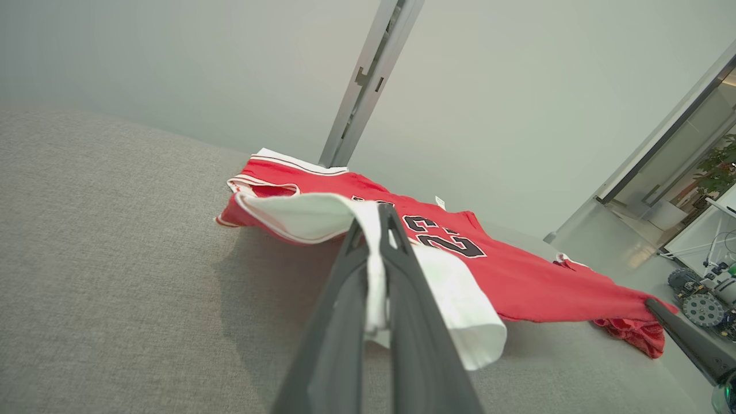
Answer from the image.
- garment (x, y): (517, 276)
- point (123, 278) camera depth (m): 0.196
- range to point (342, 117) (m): 0.683
